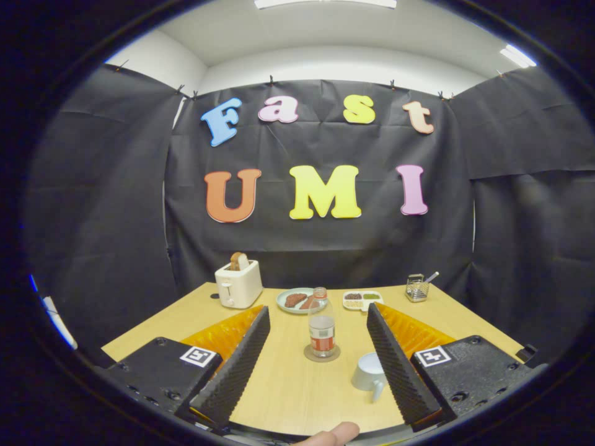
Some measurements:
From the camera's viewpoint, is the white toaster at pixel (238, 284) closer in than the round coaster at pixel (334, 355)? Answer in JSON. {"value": false}
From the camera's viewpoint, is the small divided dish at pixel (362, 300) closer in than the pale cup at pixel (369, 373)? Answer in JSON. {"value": false}
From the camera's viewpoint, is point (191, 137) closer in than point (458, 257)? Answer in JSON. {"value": false}
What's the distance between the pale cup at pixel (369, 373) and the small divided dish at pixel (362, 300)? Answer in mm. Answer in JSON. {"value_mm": 489}
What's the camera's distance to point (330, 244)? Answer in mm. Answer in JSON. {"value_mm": 964}
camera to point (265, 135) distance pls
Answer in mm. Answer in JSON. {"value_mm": 1023}
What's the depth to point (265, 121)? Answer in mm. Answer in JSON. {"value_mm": 1024}
